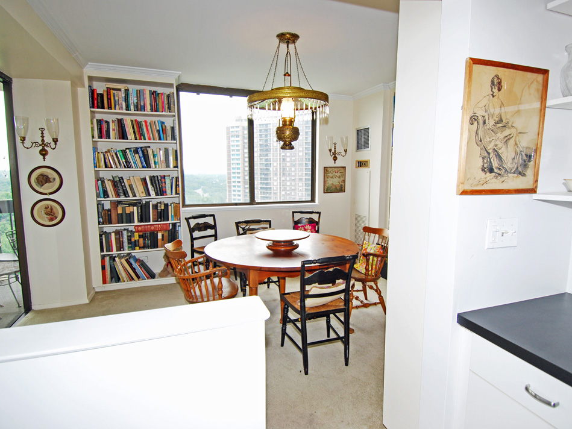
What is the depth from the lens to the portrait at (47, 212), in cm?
308.5
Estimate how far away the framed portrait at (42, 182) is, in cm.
304.8
